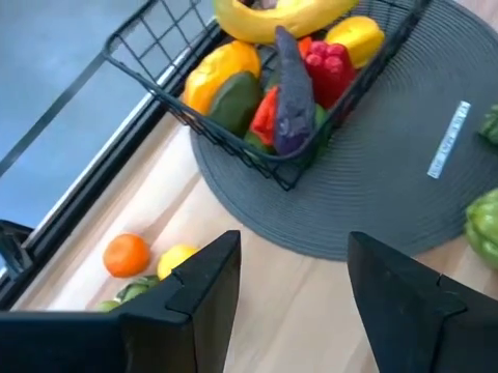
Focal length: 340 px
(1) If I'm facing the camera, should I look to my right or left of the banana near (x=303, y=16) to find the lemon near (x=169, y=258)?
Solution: right
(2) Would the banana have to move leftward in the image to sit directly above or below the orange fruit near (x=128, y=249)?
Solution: yes
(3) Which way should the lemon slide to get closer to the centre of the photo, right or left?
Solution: right
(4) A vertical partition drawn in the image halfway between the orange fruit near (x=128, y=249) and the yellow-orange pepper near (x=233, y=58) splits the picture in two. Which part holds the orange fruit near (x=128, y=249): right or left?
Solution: left
